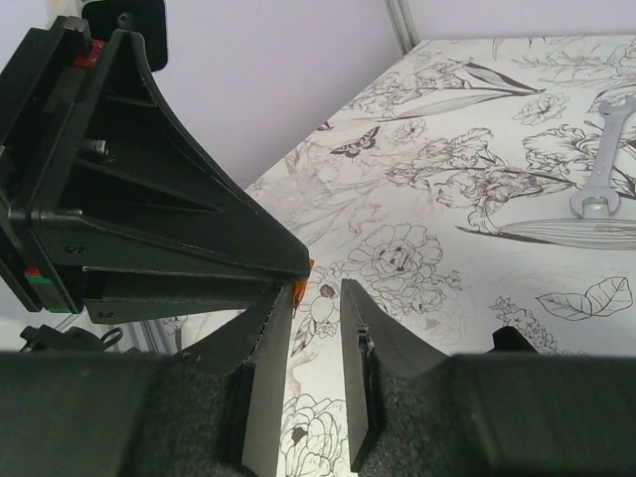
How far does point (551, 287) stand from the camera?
329 mm

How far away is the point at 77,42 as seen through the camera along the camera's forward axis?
0.477 ft

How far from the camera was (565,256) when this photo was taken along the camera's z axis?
341 millimetres

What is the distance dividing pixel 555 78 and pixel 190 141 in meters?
0.545

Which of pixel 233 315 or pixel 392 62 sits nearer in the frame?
pixel 233 315

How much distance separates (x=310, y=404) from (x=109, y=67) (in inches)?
12.34

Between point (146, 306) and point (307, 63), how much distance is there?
66.7 cm

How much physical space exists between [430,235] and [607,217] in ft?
0.529

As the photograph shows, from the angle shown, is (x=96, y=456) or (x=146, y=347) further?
(x=146, y=347)

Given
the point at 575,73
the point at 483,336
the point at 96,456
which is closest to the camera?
the point at 96,456

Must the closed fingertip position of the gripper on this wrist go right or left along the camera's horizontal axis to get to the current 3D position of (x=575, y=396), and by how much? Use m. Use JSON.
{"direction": "right", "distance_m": 0.027}

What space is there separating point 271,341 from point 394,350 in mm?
28

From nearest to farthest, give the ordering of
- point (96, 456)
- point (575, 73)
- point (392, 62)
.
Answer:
point (96, 456)
point (575, 73)
point (392, 62)

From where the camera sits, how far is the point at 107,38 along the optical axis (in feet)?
0.608

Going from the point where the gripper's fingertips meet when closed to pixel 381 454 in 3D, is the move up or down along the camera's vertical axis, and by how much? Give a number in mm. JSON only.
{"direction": "down", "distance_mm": 19}

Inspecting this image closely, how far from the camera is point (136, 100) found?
0.144 m

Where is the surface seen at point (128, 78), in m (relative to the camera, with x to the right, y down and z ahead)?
(-0.076, -0.064, 0.153)

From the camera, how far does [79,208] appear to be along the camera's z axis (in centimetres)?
11.7

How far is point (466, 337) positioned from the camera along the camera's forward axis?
1.099 ft

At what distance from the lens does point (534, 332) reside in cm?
31.2

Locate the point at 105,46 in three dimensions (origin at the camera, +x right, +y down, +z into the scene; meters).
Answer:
(-0.087, -0.079, 0.157)

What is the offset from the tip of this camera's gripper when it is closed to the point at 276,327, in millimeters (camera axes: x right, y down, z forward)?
(-6, 4, -50)

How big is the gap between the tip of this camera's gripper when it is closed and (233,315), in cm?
36.8

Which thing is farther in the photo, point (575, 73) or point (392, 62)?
point (392, 62)

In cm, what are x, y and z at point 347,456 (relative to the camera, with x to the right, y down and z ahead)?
(2.1, 17.4, 31.3)

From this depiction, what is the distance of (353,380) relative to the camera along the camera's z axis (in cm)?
9.5

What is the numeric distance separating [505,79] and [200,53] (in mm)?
466
